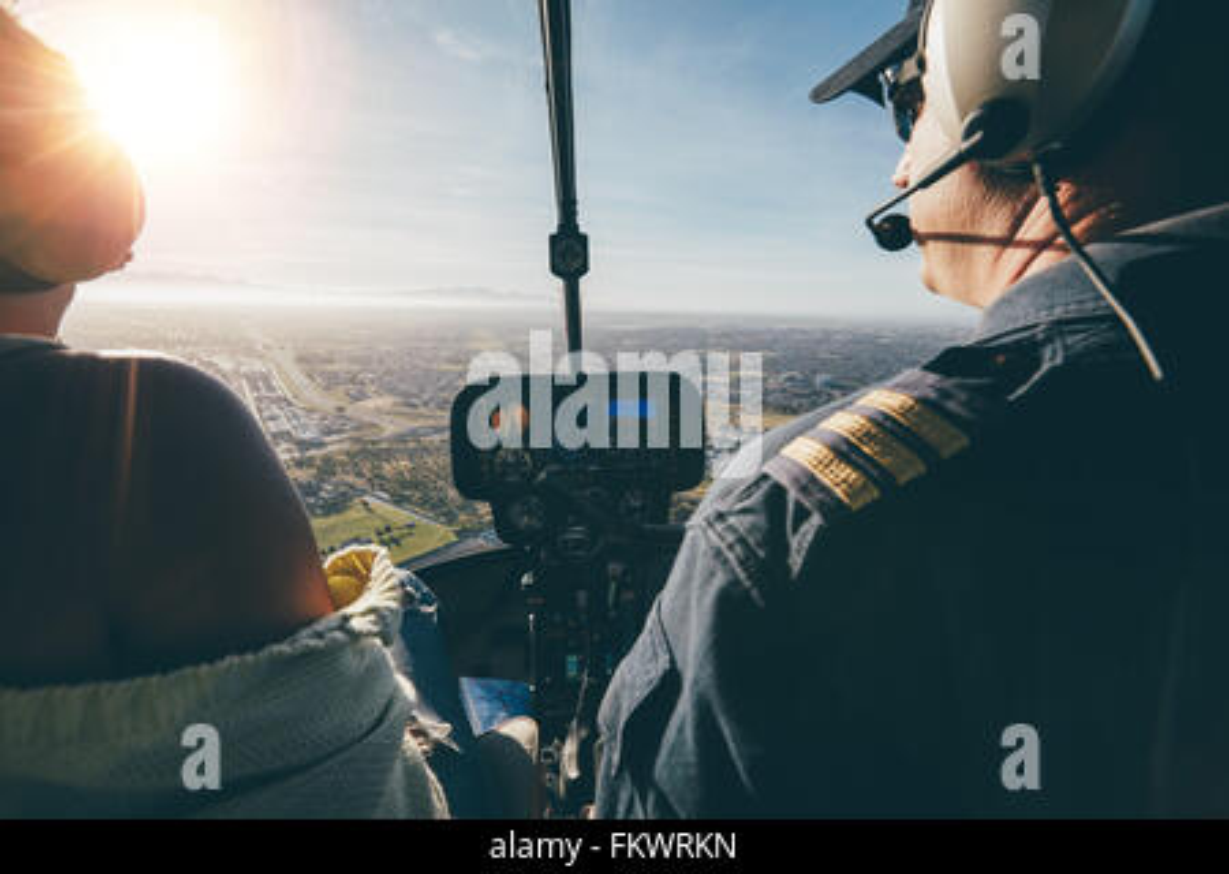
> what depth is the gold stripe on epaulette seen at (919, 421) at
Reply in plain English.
Depth: 36 centimeters.
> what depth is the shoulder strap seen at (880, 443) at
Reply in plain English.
Depth: 36 centimeters.
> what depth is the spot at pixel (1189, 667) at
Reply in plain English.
Depth: 35 centimeters.
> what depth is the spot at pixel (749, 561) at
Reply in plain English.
Depth: 37 centimeters.
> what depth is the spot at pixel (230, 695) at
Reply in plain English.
Depth: 41 centimeters.
